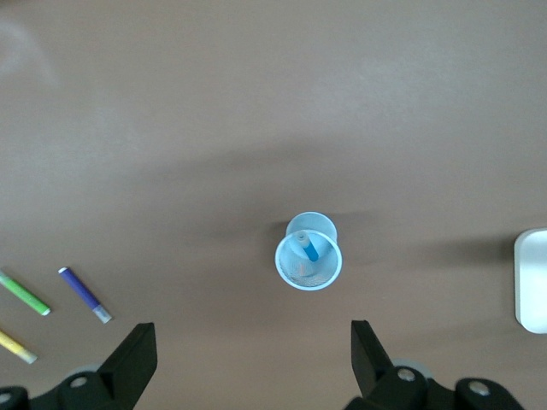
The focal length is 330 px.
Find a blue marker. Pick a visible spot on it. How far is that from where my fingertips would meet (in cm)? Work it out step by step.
Where the fingertips would meet: at (253, 326), depth ≈ 16.4 cm
Blue marker: at (65, 272), depth ≈ 61.8 cm
Forward = object depth - fingertip depth = 61.8 - 16.4 = 45.4 cm
Right of the fingertips ≈ -38.5 cm
Down from the fingertips ≈ 6.6 cm
Distance = sqrt(forward^2 + right^2 + down^2) = sqrt(45.4^2 + (-38.5)^2 + 6.6^2) = 59.9 cm
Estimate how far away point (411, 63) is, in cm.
45.8
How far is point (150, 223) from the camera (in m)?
0.578
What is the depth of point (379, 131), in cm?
48.7
